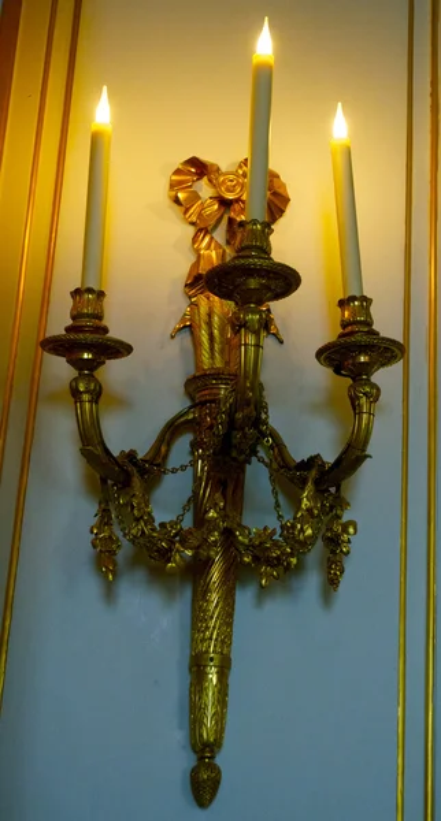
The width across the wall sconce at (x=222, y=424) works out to 1.1 feet.
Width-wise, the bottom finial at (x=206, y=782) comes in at 0.1 feet.
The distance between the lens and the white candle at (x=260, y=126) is 5.9 feet.
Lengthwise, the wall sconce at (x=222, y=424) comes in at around 2.7 feet.
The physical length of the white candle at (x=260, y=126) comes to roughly 0.7 feet.
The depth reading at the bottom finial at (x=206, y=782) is 6.1 feet.
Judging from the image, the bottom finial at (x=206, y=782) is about 0.2 feet long.
